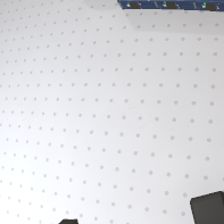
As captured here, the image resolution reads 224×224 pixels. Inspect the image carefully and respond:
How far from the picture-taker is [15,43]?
566 millimetres

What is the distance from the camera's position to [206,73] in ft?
1.270

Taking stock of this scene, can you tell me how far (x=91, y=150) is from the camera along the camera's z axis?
1.409ft

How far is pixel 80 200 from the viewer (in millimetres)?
417

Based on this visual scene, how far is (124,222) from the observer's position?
381 mm
